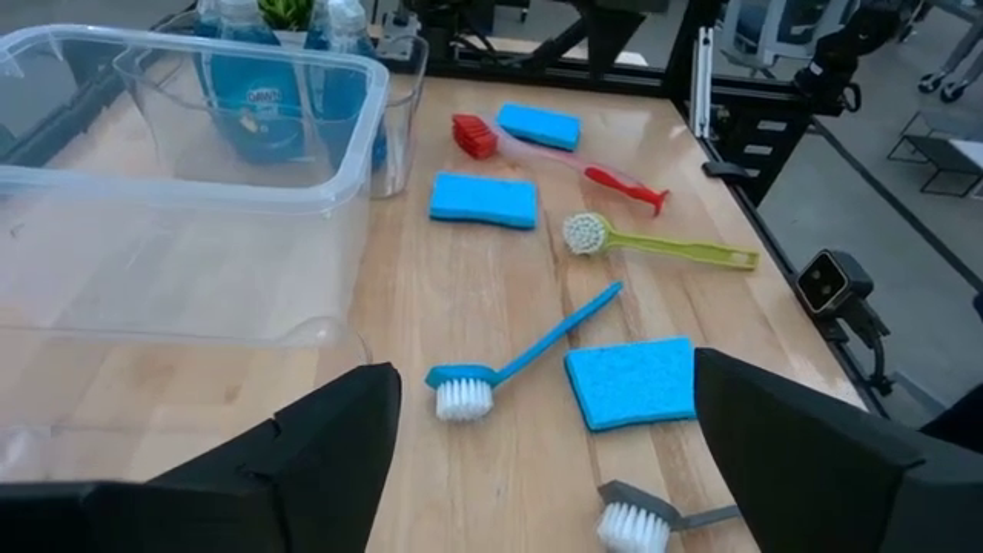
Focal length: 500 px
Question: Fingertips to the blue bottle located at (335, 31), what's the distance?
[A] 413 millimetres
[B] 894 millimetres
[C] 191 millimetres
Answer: [A]

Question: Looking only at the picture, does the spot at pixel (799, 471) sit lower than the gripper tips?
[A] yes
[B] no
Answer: [A]

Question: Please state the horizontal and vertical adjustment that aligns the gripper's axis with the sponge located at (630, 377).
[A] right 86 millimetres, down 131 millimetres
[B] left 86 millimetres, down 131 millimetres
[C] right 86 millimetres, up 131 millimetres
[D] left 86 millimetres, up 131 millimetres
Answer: [A]

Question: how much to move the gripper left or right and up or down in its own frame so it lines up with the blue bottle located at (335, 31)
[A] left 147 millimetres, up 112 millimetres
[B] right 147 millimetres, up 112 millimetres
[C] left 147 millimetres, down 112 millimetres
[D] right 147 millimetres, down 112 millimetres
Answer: [A]

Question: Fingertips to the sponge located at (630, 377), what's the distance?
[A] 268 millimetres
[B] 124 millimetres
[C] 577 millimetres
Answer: [A]

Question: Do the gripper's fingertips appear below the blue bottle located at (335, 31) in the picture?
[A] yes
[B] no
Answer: [A]

